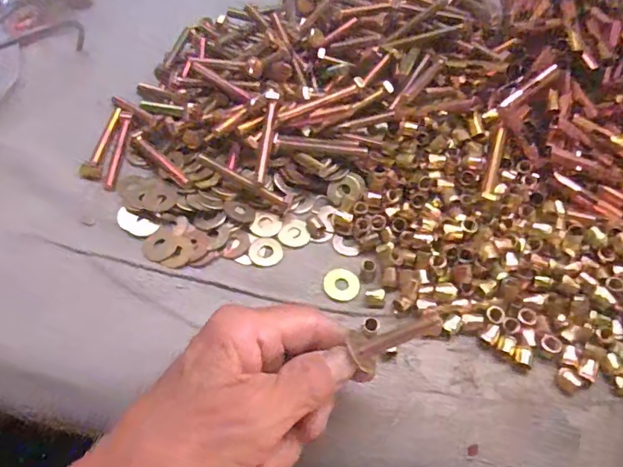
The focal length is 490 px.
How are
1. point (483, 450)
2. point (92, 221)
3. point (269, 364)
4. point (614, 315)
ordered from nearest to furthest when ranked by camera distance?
point (269, 364) → point (483, 450) → point (614, 315) → point (92, 221)

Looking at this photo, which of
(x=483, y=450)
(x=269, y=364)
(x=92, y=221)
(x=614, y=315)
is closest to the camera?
(x=269, y=364)

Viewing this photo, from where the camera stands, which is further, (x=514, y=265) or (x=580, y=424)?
(x=514, y=265)

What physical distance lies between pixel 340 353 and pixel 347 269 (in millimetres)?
85

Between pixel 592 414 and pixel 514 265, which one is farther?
pixel 514 265

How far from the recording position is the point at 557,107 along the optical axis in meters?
0.326

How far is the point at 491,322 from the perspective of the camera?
27.5 centimetres

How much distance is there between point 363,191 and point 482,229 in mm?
78

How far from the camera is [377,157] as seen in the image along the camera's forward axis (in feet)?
1.082

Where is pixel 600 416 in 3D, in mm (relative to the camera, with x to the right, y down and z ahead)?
(147, 93, 255)

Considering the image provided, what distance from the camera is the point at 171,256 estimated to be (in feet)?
0.974

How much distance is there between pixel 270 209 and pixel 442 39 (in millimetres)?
174

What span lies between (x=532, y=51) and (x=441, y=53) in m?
0.062

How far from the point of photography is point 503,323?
0.901 ft

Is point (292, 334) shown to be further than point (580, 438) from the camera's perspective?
No

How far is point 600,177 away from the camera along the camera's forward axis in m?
0.321

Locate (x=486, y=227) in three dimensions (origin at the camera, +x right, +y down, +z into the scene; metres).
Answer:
(0.103, -0.003, 0.291)

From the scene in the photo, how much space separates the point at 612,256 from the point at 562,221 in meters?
0.033

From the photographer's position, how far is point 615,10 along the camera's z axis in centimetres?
37.1

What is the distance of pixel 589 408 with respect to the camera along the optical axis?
0.842 ft

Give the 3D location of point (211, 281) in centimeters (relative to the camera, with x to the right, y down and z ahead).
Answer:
(-6.0, 2.9, 29.3)

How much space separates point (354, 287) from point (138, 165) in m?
0.174

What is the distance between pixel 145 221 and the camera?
306 mm
